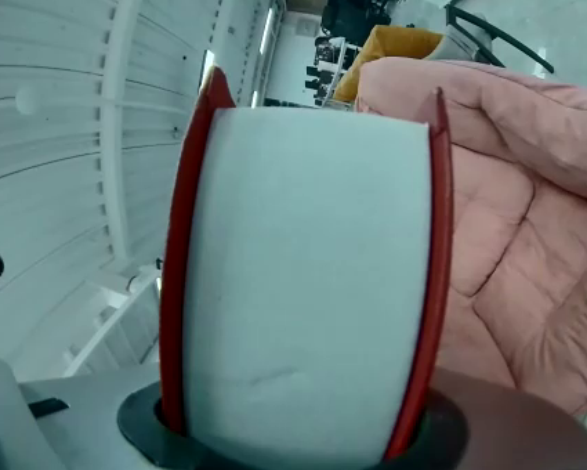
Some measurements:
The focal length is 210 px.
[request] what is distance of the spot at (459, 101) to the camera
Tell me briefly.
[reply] Maybe 0.3 meters.
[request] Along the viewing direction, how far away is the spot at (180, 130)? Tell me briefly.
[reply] It's roughly 2.8 meters from the lens.
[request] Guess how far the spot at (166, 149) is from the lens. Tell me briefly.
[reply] The depth is 2.6 meters.
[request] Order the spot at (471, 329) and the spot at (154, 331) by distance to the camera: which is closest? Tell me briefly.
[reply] The spot at (471, 329).
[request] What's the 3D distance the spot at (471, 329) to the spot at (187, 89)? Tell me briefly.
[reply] Around 3.9 meters.
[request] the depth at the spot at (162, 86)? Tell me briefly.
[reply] About 2.1 meters.
